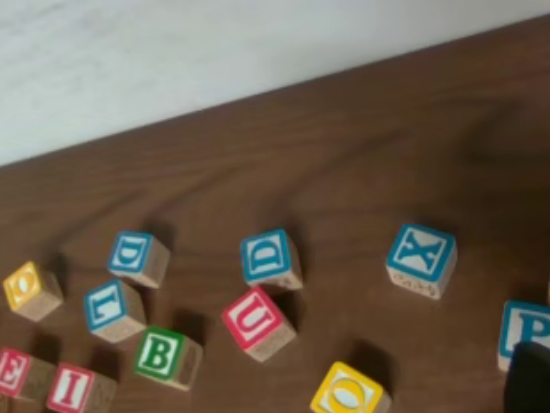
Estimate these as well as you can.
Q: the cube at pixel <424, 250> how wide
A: Approx. 1.3 inches.
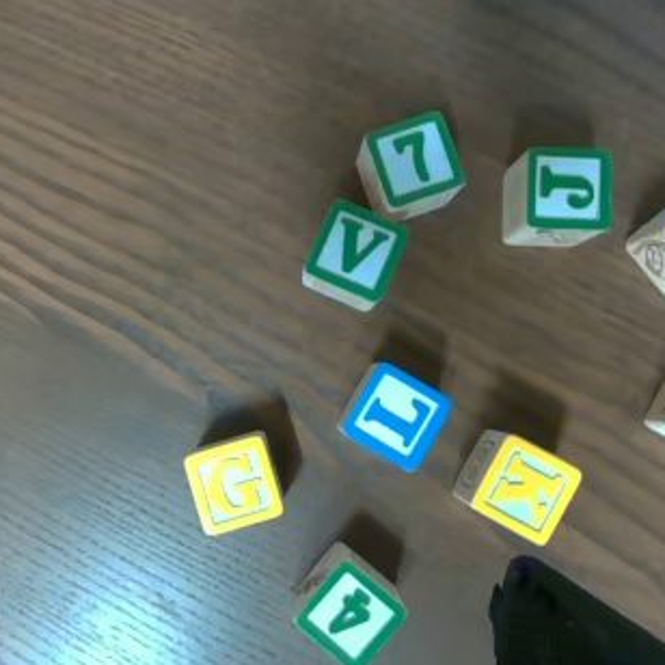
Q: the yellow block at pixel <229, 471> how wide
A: Approx. 1.2 inches.
